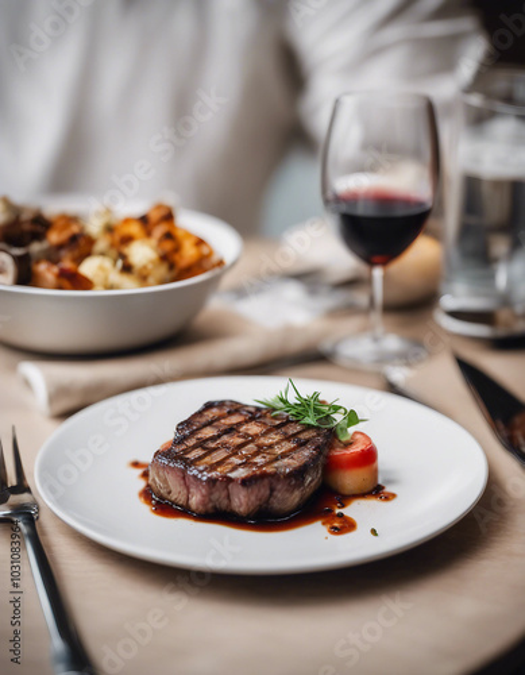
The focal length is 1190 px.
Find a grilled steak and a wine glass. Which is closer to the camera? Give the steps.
Grilled steak: at (239, 462), depth ≈ 66.1 cm
Wine glass: at (381, 200), depth ≈ 90.6 cm
Comparison: 66.1 < 90.6
Answer: grilled steak
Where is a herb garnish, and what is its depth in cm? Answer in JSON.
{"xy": [313, 411], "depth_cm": 71.8}
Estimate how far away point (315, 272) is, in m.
1.102
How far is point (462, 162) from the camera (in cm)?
96.7
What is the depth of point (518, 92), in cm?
97.5
